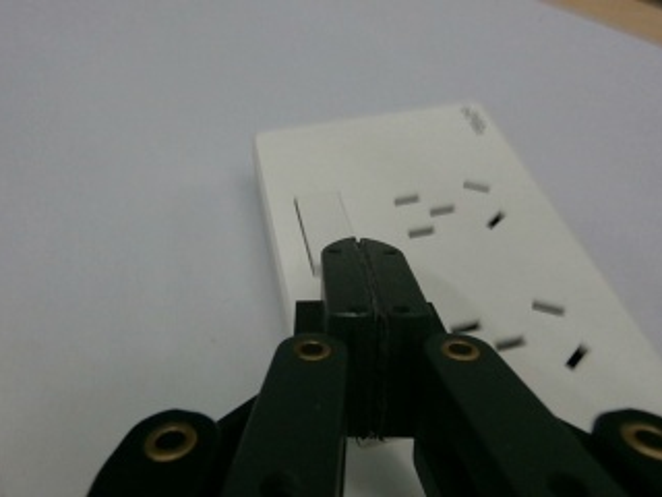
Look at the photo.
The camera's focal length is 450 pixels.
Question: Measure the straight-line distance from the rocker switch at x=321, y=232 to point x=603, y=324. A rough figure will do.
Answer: 8 cm.

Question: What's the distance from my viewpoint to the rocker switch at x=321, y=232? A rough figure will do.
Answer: 13 cm.

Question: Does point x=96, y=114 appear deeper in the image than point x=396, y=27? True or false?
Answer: False.

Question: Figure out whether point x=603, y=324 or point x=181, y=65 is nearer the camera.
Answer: Point x=603, y=324.

